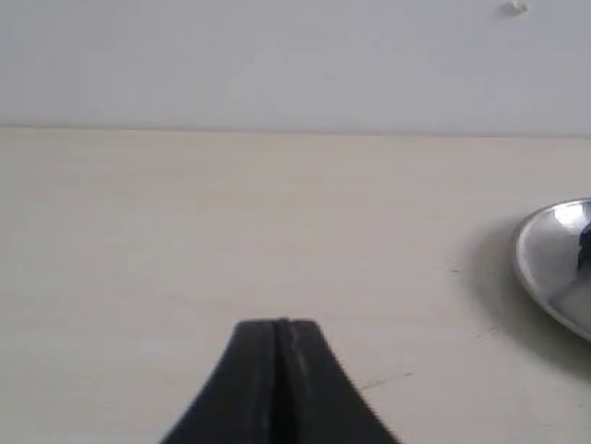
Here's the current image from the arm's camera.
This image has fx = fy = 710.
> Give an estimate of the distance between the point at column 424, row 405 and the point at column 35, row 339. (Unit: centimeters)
~23.3 centimeters
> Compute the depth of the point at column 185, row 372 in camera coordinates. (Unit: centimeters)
It's roughly 41.2 centimeters from the lens.
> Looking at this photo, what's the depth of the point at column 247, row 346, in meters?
Its depth is about 0.104 meters.
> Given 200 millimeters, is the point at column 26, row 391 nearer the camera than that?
nope
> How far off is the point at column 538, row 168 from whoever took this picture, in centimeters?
Its depth is about 63.7 centimeters.
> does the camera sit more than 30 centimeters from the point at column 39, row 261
yep
